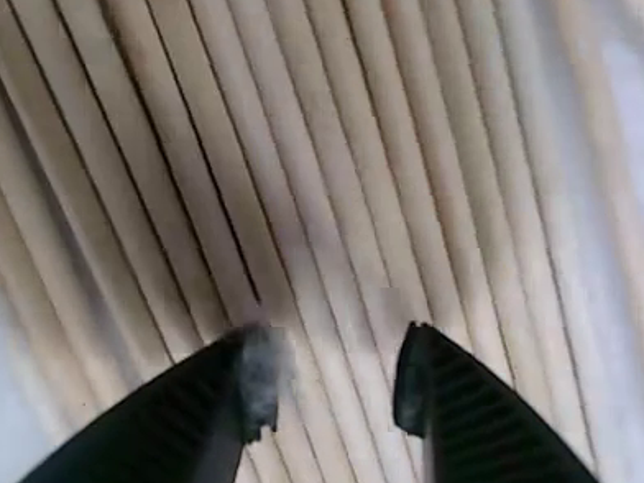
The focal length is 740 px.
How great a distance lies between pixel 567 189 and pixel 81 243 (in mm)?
91

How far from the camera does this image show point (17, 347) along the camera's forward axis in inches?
5.22

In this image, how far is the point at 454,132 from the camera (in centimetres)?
13.5

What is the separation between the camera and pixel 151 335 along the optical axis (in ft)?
0.45

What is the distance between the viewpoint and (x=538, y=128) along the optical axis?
13.7 cm

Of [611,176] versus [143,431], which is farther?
[611,176]

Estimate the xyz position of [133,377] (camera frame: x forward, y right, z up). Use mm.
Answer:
(141, -36, -26)

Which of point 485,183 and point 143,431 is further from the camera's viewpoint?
point 485,183

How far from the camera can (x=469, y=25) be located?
0.13 meters

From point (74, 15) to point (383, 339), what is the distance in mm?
81

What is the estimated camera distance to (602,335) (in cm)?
15.3

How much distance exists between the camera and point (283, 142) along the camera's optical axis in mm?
131

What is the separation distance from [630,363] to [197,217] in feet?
0.31

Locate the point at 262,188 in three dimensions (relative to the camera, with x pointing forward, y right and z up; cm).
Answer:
(13.3, -1.1, 1.0)

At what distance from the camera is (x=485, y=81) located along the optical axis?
0.436 ft

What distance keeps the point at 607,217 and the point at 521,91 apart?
0.03m

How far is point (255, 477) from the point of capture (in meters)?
0.15

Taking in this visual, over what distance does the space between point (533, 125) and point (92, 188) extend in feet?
0.26

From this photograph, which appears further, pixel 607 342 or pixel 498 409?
pixel 607 342

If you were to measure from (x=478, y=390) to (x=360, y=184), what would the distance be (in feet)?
0.14

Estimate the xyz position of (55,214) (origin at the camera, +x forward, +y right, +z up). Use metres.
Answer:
(0.127, -0.046, 0.005)
